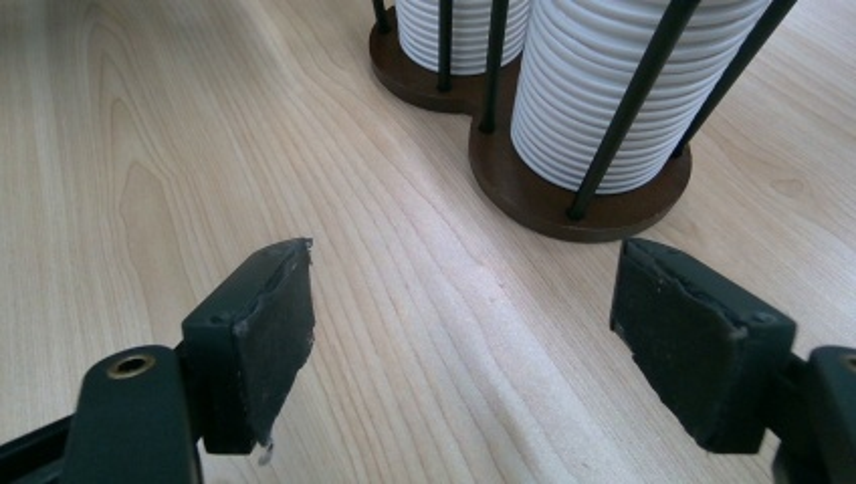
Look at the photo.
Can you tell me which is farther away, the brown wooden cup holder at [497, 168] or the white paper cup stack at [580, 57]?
The brown wooden cup holder.
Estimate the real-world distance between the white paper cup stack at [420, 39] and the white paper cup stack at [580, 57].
11.1 centimeters.
